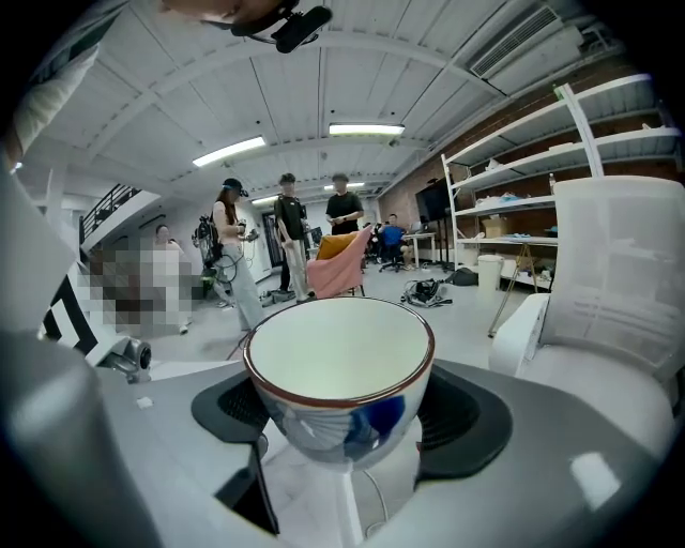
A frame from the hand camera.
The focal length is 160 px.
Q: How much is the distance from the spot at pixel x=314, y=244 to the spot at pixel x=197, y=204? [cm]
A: 354.5 cm
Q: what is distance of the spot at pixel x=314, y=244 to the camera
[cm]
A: 325.6 cm
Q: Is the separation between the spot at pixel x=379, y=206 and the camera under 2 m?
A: nope
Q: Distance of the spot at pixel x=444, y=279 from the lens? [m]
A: 2.220 m
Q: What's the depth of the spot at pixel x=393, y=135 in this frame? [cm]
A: 236.2 cm
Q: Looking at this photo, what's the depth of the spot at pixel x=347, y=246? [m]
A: 1.444 m
